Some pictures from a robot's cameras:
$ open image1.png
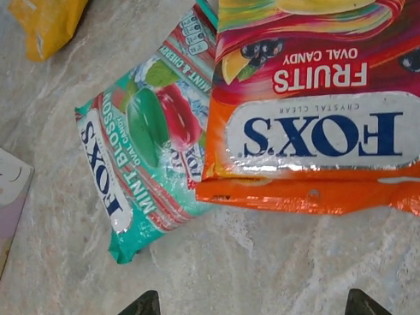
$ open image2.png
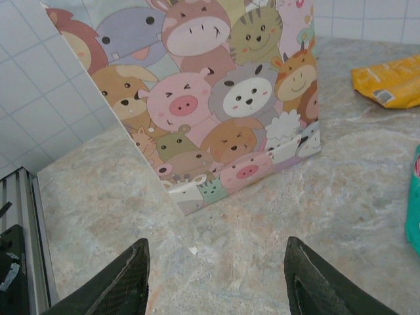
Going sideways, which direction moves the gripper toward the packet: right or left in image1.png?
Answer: Right
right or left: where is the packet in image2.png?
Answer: Right
